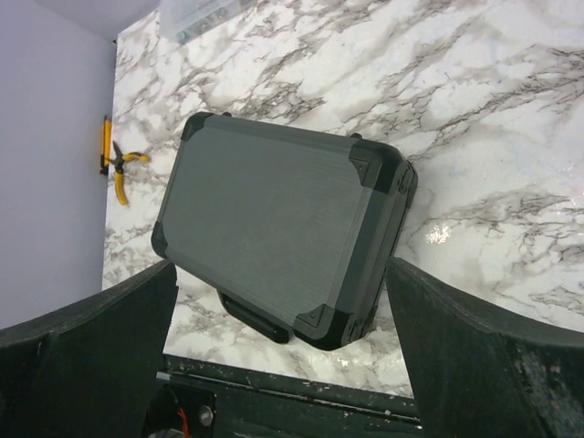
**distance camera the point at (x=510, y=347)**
63 mm.

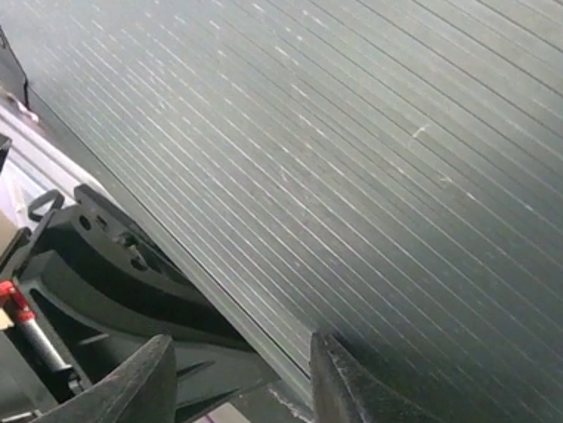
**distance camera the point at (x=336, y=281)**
119 mm.

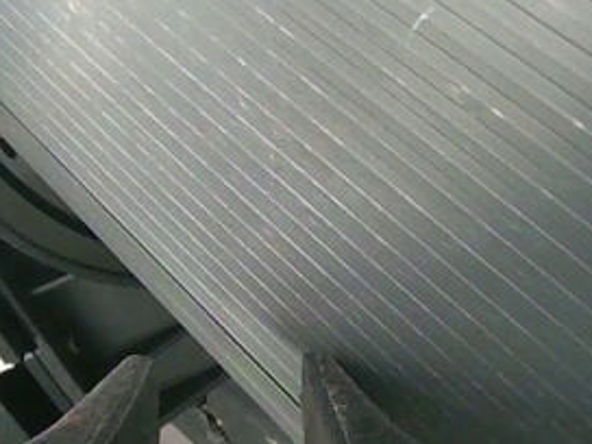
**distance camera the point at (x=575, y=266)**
90 mm.

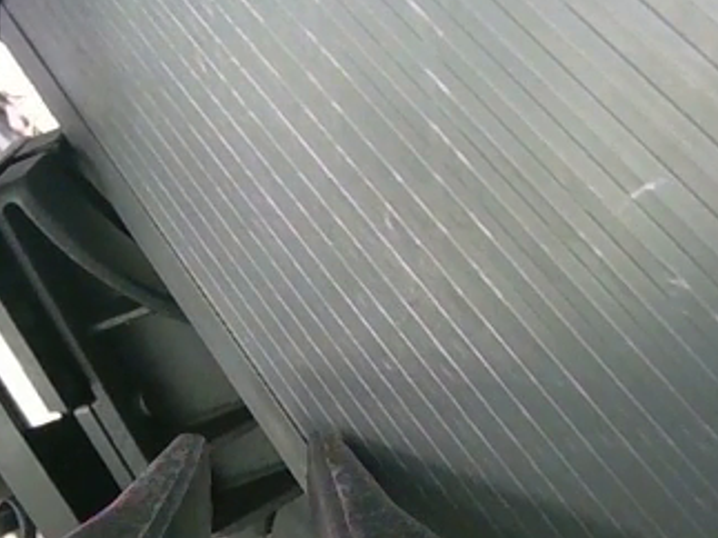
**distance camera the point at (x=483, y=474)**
101 mm.

